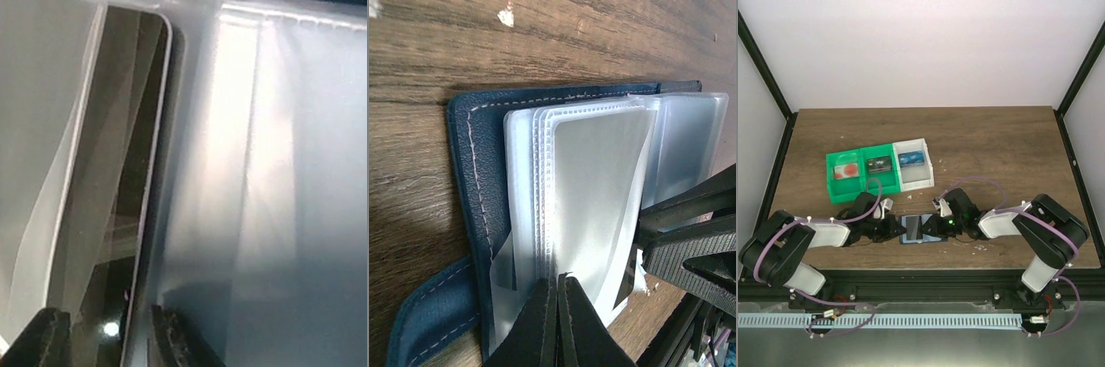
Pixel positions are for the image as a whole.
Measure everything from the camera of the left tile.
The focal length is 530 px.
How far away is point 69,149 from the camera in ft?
0.33

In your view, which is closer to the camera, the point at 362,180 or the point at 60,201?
the point at 362,180

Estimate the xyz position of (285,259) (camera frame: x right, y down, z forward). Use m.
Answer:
(0.014, 0.011, 0.077)

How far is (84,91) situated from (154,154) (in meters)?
0.02

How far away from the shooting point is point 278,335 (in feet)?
0.26

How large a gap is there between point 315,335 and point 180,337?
0.02 metres

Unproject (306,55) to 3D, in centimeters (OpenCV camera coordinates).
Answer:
(1.5, -1.6, 6.9)

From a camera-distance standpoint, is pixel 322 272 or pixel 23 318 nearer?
pixel 322 272

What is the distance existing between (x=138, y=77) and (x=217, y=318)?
41mm

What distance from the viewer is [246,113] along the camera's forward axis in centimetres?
7.7

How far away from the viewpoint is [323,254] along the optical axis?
74mm

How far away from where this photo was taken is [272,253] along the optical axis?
7.9cm

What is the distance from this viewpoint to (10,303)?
0.12 m

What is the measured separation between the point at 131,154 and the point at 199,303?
2.7 cm

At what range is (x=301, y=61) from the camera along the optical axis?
69mm

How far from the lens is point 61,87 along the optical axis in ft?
0.33

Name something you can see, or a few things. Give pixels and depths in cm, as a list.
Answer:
- dark card (124, 232): 9.4 cm

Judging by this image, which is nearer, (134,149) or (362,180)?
(362,180)
